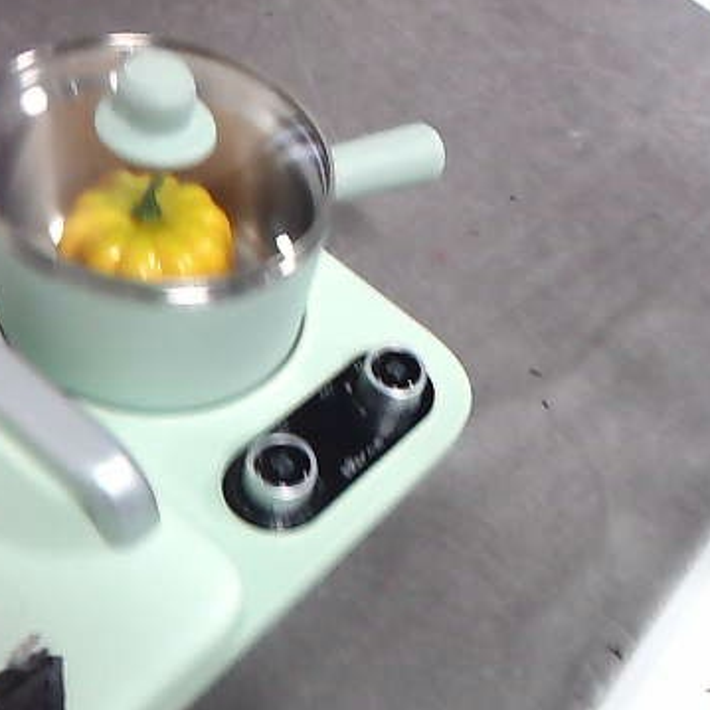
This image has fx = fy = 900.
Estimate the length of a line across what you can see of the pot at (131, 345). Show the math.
True span: about 17.4 cm
Edges: (114, 405), (230, 62)
Apparent span = sqrt((230 - 114)^2 + (405 - 62)^2) = 362 px
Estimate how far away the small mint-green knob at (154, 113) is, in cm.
36.9
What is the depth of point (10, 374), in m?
0.34
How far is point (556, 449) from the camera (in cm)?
54.4
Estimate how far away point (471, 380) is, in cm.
55.7
